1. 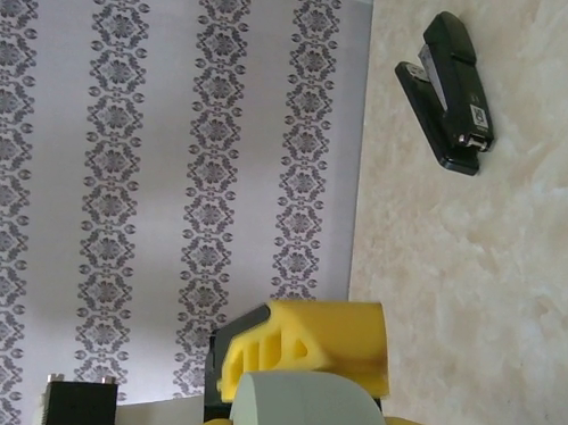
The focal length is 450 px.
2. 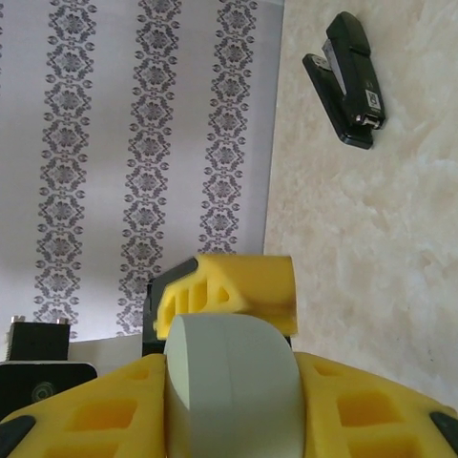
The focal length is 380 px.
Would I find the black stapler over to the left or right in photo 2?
Right
